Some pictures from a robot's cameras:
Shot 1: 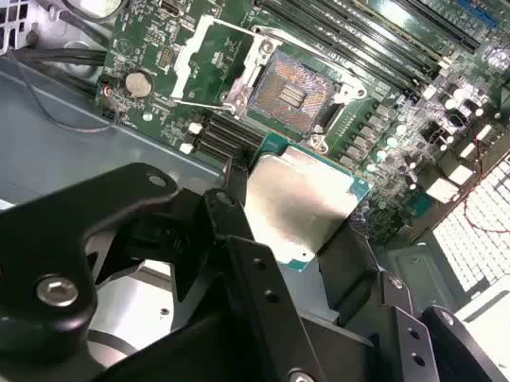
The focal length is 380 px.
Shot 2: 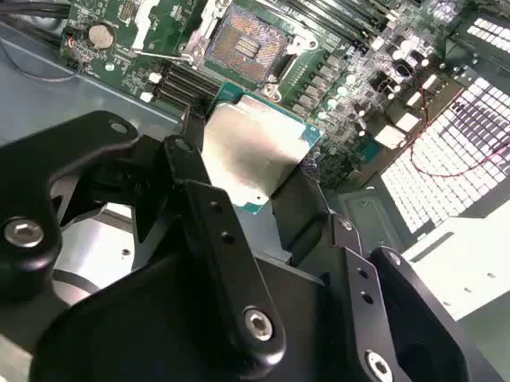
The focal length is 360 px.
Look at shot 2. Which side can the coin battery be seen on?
Left.
